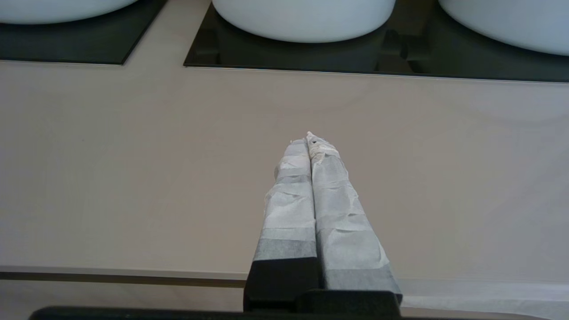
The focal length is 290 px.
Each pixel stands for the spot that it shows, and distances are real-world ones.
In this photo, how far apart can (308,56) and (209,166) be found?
0.703 feet

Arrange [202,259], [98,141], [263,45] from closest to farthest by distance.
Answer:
[202,259]
[98,141]
[263,45]

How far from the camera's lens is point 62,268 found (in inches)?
8.76

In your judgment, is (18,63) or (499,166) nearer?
(499,166)

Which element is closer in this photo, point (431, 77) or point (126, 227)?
point (126, 227)

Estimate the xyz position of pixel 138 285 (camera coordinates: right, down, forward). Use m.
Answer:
(-0.113, 0.095, 0.217)

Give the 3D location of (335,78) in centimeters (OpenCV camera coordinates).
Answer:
(6.4, -10.7, 36.8)

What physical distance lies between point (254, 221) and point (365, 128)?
0.527 feet

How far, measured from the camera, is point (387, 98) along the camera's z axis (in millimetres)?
347

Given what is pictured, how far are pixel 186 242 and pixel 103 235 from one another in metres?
0.07

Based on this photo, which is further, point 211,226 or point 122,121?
point 122,121

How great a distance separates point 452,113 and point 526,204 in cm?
12.2

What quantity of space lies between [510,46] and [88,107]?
1.895ft

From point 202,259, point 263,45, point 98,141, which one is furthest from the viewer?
point 263,45

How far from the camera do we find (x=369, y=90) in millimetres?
356

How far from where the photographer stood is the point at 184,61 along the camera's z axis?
0.39 m

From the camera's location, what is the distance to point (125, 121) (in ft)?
1.05

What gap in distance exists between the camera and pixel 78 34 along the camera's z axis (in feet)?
1.39

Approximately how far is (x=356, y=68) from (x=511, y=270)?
0.27 metres

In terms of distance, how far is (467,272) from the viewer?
223mm

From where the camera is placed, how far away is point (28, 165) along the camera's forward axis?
0.925ft

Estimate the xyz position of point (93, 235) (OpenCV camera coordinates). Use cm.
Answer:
(-16.2, 6.3, 23.8)

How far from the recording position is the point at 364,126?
1.043 ft
